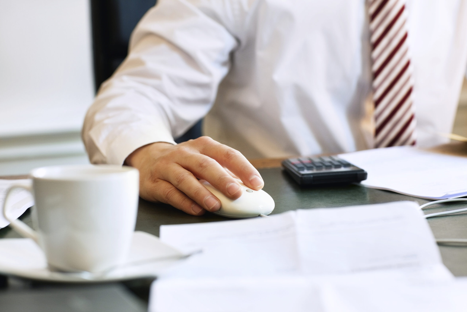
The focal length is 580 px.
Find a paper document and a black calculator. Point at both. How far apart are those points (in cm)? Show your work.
Paper document: at (309, 243), depth ≈ 57.5 cm
Black calculator: at (323, 170), depth ≈ 83.6 cm
Gap in the image plane ≈ 8.5 cm
Depth gap = 83.6 - 57.5 = 26.1 cm
Distance = √(gap in the image plane² + depth gap²) = √(8.5² + 26.1²) = 27.4 cm
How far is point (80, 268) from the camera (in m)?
0.538
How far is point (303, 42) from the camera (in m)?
1.234
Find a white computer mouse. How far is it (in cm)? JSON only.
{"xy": [243, 202], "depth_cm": 69.0}
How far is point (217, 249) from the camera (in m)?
0.576
